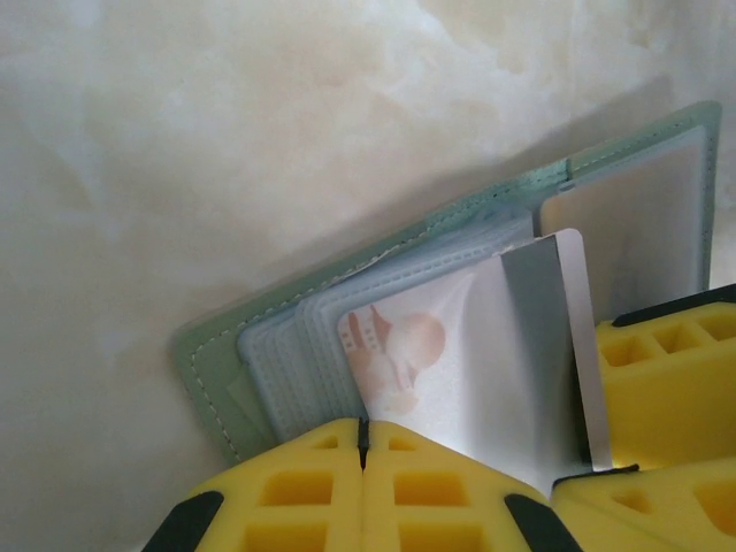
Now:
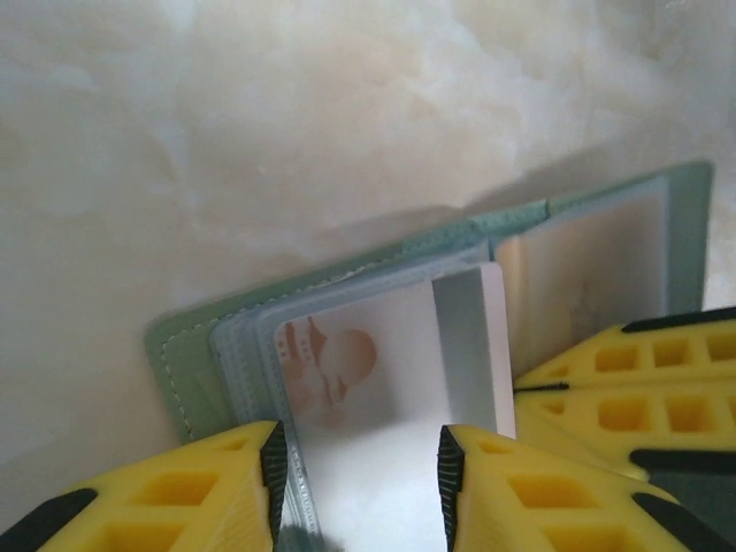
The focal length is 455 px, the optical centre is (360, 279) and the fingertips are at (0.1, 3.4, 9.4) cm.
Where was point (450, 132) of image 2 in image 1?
[419, 135]
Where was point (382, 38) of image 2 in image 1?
[337, 30]
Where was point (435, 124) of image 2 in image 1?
[401, 127]
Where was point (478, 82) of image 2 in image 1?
[450, 77]
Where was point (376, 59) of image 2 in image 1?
[330, 54]
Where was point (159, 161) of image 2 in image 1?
[67, 185]
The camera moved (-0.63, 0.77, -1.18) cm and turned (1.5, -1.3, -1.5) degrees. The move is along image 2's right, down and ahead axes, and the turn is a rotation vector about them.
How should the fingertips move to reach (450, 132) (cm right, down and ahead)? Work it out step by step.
Same point in image 1: (419, 135)
Lens distortion: small
Corrected for the turn = (419, 135) rotated by (-1.5, 1.3, 1.5) degrees = (433, 149)
Shift in x = 433 - 450 = -17 px
Pixels from centre = 433 - 360 = 73 px
Depth = (focal length · move right - pixels from centre · move ahead) / shift = (455 · (-0.63) - 73 · (-1.18)) / (-17) = (-286.65 - (-86.14)) / (-17) = -200.51 / (-17) = 11.8 cm
Right of the camera = (x - centre x) · depth / focal length = (450 - 360) · 11.8 / 455 = 2.3 cm
Down from the camera = (y - centre y) · depth / focal length = (132 - 279) · 11.8 / 455 = -3.8 cm
Offset = (right, down, depth) - fingertips = (2.3, -3.8, 11.8) - (0.1, 3.4, 9.4) = (2.2, -7.2, 2.4) cm
Between the fingers? no
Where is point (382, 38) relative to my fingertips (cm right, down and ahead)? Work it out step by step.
Same point in image 1: (337, 30)
Lens distortion: small
Corrected for the turn = (337, 30) rotated by (-1.5, 1.3, 1.5) degrees = (354, 45)
Shift in x = 354 - 382 = -28 px
Pixels from centre = 354 - 360 = -6 px
Depth = (focal length · move right - pixels from centre · move ahead) / shift = (455 · (-0.63) - (-6) · (-1.18)) / (-28) = (-286.65 - 7.08) / (-28) = -293.73 / (-28) = 10.5 cm
Right of the camera = (x - centre x) · depth / focal length = (382 - 360) · 10.5 / 455 = 0.5 cm
Down from the camera = (y - centre y) · depth / focal length = (38 - 279) · 10.5 / 455 = -5.6 cm
Offset = (right, down, depth) - fingertips = (0.5, -5.6, 10.5) - (0.1, 3.4, 9.4) = (0.4, -9.0, 1.1) cm
Between the fingers? no
